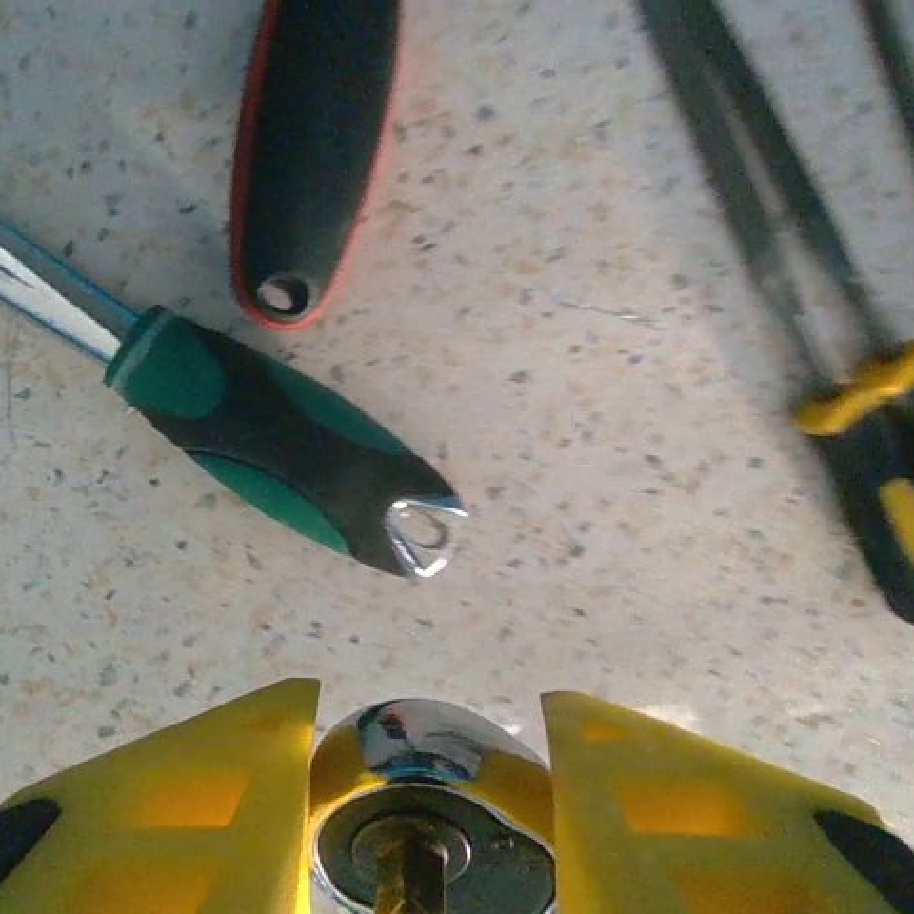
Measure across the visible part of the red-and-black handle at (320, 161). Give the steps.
Physical span ≈ 2.2 cm
Edges: (235, 149), (374, 170)
Span in the image = √((374 - 235)² + (170 - 149)²) = 141 px
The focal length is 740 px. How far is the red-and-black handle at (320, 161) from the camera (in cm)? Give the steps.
Depth = focal length × physical span / span in the image = 740 × 2.2 / 141 = 11.5 cm
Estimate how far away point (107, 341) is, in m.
0.119
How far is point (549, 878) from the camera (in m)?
0.073
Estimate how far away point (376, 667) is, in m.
0.152
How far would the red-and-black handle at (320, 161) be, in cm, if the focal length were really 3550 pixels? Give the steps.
Depth = focal length × physical span / span in the image = 3550 × 2.2 / 141 = 55.4 cm
